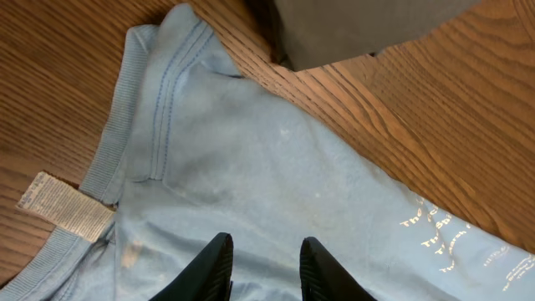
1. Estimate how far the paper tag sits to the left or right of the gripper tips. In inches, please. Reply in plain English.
To be in line with the paper tag, the fingertips should slide 5 inches left.
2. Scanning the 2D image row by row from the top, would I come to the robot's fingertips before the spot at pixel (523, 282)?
Yes.
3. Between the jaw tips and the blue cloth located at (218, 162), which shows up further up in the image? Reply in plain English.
In the image, the blue cloth located at (218, 162) appears further up.
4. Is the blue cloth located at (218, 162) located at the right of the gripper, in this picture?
no
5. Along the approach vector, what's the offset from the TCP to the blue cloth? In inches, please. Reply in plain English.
Along the gripper's pointing direction, the blue cloth lies ahead of the fingertips by 4 inches.
